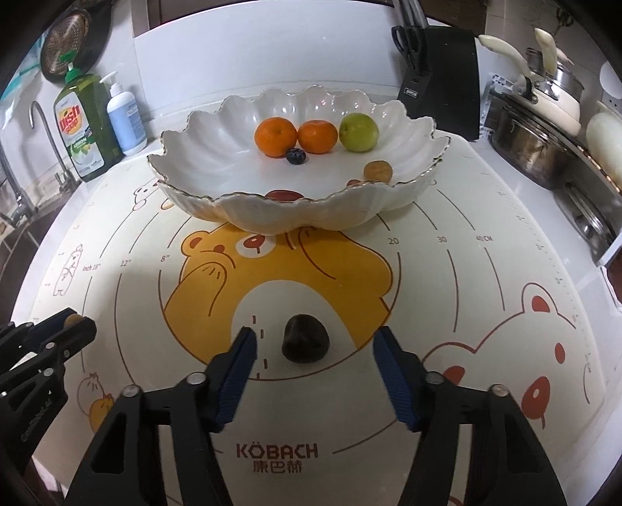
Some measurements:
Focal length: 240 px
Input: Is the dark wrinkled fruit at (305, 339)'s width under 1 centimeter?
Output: Nope
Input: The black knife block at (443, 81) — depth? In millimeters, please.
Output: 257 millimeters
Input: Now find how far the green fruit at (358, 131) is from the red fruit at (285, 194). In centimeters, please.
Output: 12.8 centimeters
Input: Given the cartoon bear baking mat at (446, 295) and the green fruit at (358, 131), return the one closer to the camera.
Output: The cartoon bear baking mat
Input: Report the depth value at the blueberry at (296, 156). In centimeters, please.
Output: 23.3 centimeters
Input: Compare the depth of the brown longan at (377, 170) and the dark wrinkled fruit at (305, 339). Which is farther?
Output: The brown longan
